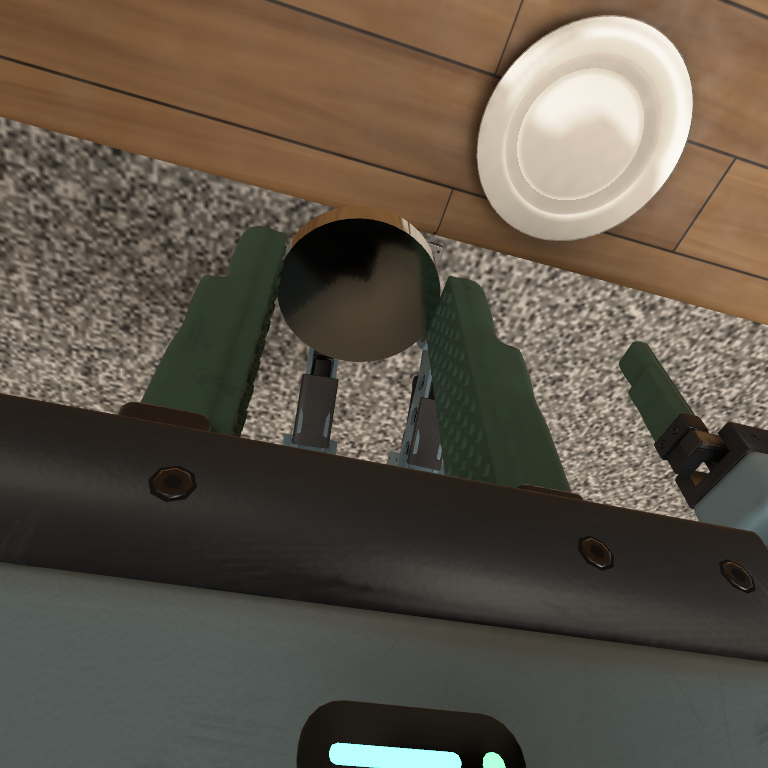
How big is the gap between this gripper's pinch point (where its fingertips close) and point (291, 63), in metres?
0.347

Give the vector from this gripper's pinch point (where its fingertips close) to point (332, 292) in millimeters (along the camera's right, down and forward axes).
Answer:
(-8, 2, -2)

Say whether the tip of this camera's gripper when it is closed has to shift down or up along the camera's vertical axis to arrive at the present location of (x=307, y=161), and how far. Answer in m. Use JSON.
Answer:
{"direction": "up", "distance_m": 0.160}

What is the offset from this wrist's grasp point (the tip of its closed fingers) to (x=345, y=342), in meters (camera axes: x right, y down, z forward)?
(-0.005, 0.015, 0.008)

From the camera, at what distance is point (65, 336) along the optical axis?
62.21 inches

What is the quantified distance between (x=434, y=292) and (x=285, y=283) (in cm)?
4.0

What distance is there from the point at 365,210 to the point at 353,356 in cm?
4.2

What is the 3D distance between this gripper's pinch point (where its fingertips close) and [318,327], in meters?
0.017

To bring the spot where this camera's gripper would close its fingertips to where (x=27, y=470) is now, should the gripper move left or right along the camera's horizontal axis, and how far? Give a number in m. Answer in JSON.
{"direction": "left", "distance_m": 0.029}

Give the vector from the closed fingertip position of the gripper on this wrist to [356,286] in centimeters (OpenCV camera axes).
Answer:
(-0.1, 0.1, -0.3)

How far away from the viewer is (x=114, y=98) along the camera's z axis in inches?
16.86

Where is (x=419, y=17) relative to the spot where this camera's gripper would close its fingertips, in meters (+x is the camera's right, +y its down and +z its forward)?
(0.032, -0.239, 0.248)

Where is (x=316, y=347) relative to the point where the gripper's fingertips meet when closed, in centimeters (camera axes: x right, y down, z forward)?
(-1.3, 1.6, 0.9)

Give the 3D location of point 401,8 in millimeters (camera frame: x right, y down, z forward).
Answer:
(13, -269, 395)

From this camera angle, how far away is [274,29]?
40.2 cm

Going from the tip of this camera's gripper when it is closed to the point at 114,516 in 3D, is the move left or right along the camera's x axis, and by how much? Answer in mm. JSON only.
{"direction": "left", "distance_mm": 20}

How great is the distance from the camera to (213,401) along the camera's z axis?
8.6cm

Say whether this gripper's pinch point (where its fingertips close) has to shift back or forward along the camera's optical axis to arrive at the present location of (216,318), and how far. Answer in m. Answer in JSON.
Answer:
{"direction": "back", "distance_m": 0.047}

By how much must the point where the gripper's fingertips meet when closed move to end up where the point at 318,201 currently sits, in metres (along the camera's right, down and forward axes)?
(-0.052, -0.135, 0.337)

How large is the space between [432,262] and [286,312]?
4.2cm
